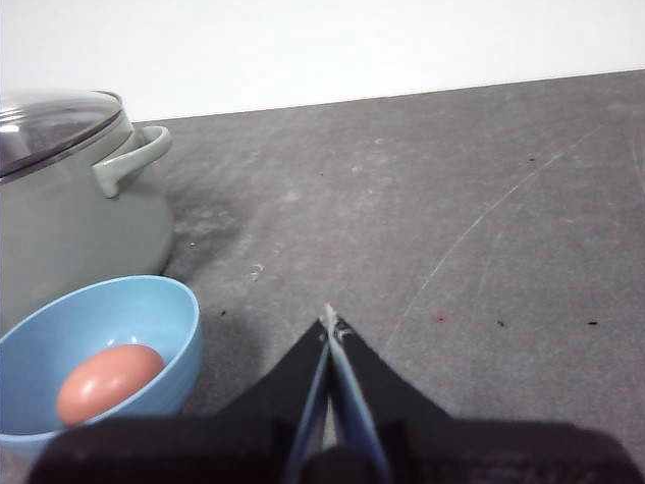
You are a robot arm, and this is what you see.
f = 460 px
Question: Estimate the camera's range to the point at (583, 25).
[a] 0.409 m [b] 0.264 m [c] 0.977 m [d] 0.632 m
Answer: d

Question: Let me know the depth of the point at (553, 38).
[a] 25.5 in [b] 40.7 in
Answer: a

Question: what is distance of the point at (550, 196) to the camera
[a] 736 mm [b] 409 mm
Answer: b

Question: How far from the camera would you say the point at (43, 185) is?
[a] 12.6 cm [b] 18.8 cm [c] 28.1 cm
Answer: c

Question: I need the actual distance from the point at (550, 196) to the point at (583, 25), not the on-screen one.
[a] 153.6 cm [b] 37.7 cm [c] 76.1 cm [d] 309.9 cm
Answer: b

